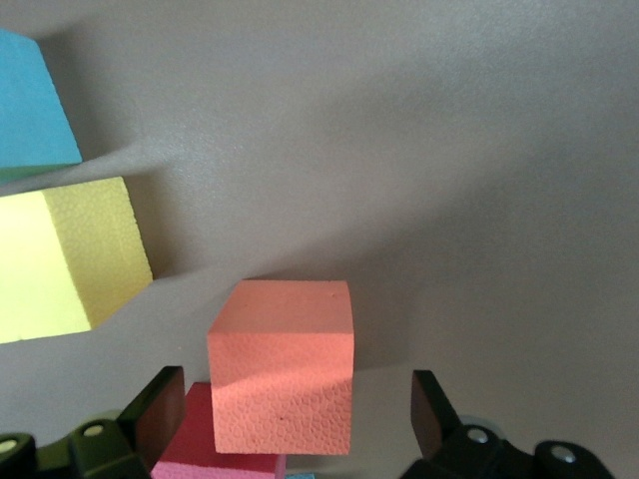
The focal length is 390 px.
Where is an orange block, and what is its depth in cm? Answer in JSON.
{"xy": [283, 367], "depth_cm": 16.0}
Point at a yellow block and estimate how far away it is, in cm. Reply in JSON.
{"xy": [65, 259], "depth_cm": 15.1}
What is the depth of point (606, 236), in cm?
20.8
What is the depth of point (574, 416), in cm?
23.7
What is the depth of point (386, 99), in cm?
19.0
